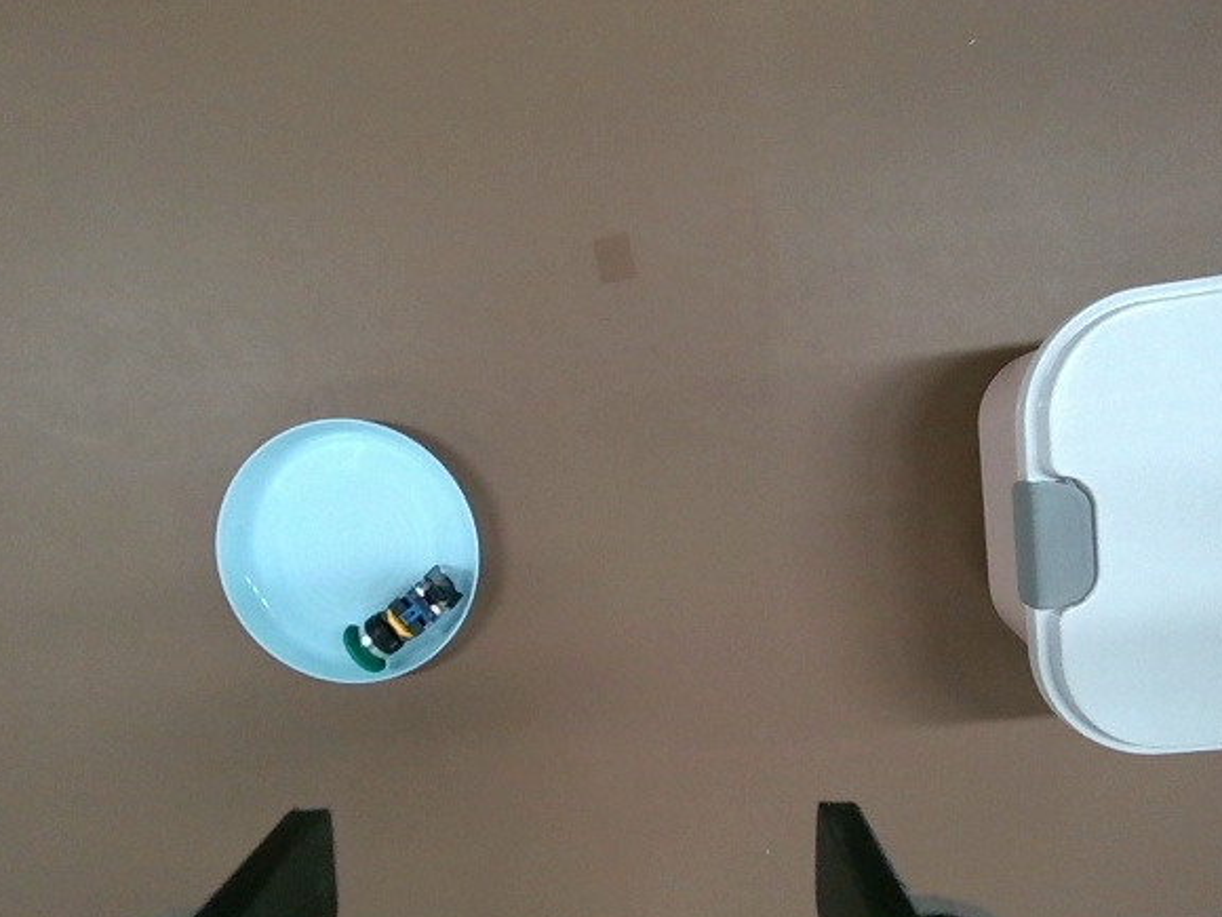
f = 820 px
Would you mind estimating how wide the blue plate seen at (342, 511) is?
(1) 34.2 centimetres (2) 18.4 centimetres
(2)
distance from camera to the blue plate seen at (342, 511)?
(1) 15.2 centimetres (2) 7.8 centimetres (3) 57.5 centimetres (4) 29.6 centimetres
(3)
